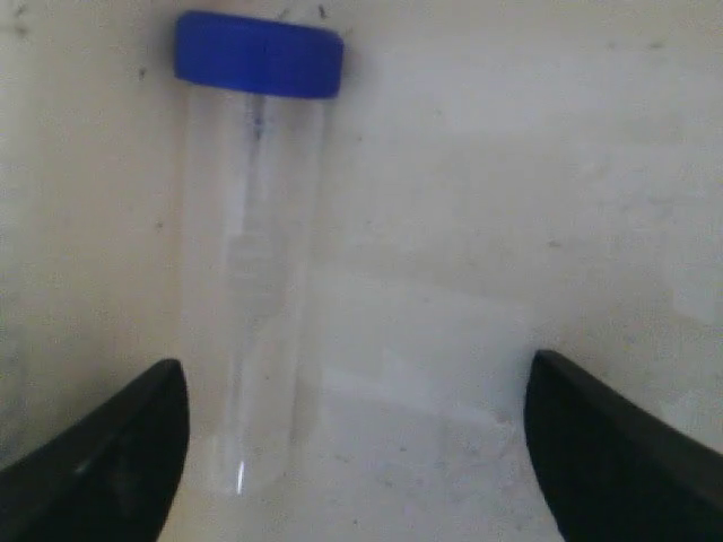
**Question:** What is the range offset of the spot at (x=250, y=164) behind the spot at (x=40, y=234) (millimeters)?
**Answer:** 36 millimeters

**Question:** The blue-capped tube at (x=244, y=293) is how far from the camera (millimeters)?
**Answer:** 143 millimeters

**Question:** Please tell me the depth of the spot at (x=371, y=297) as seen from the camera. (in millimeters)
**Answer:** 140 millimeters

